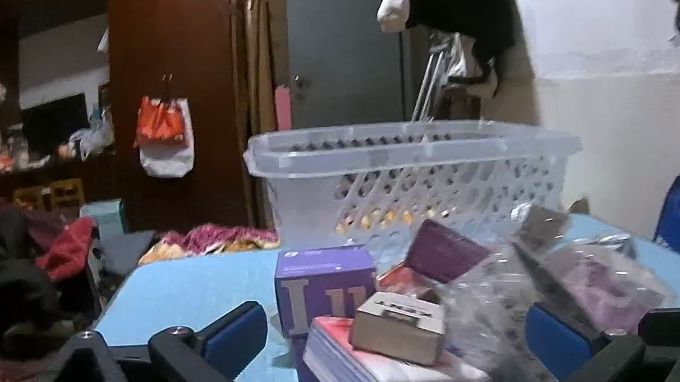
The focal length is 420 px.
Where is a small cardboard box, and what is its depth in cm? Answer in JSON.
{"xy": [399, 327], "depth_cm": 16.4}
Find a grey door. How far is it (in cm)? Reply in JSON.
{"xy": [344, 37], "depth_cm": 261.6}
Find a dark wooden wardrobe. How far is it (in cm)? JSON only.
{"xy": [170, 37], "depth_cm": 202.7}
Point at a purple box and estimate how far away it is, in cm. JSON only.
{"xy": [323, 290], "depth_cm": 21.6}
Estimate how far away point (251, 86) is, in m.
2.501
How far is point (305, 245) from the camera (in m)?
0.298
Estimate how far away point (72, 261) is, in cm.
74.2
